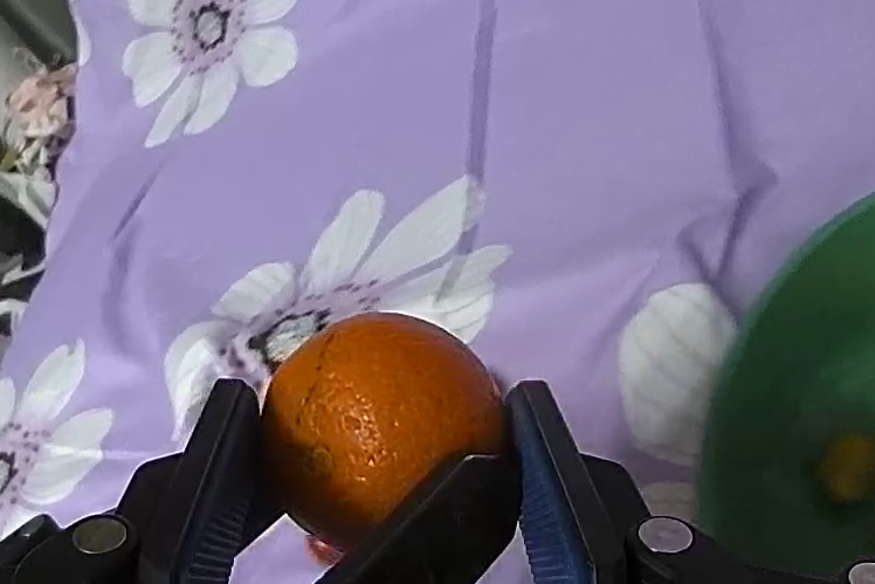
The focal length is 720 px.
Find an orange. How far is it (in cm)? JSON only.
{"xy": [378, 396], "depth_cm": 10.4}
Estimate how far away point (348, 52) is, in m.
0.627
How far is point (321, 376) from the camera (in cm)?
10.8
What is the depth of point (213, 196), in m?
0.586
